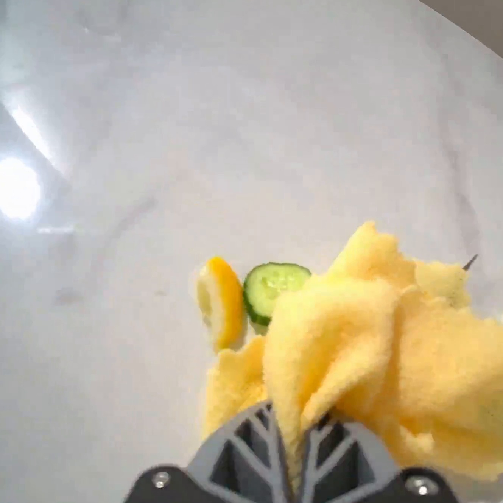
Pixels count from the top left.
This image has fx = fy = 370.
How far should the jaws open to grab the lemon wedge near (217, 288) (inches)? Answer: 0.6
